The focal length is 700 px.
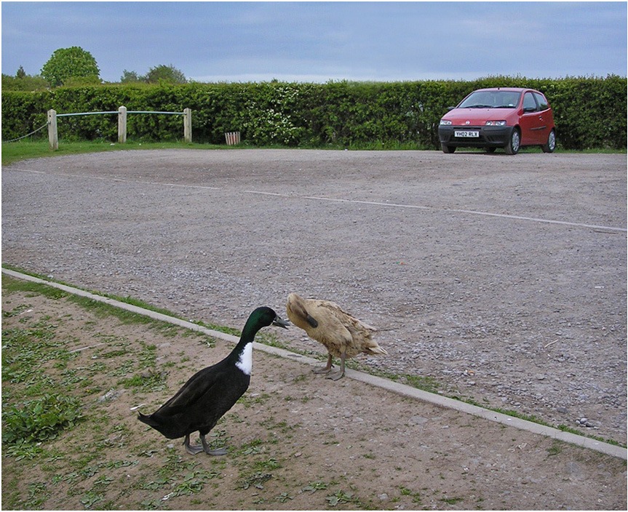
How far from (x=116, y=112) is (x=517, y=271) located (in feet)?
66.8

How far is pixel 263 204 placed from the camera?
12.2 m

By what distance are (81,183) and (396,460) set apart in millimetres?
13282

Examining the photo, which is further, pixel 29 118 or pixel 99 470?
pixel 29 118

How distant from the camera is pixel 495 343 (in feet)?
18.2

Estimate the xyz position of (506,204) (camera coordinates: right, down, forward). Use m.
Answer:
(3.11, -0.83, 11.31)

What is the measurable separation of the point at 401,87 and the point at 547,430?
20.0 meters

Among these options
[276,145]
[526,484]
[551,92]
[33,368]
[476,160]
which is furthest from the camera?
[276,145]

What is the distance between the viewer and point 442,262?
26.1ft

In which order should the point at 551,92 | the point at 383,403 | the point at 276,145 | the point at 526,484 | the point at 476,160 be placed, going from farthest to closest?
the point at 276,145, the point at 551,92, the point at 476,160, the point at 383,403, the point at 526,484

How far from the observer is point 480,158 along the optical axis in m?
17.8

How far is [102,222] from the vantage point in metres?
11.0

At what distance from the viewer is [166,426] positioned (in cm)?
381

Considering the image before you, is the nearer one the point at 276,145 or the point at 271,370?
the point at 271,370

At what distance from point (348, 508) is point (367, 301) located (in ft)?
11.1

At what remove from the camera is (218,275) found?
7.75m

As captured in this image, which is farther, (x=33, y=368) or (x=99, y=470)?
(x=33, y=368)

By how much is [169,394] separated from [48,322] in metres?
2.20

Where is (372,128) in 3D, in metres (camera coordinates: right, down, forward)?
(1.98, -4.33, 23.73)

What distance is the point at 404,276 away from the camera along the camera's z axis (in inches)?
294

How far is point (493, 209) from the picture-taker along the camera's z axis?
35.9 ft

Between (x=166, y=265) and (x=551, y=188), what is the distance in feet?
24.8

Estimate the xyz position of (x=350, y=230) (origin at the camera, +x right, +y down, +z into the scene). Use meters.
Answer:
(0.51, -0.36, 9.78)
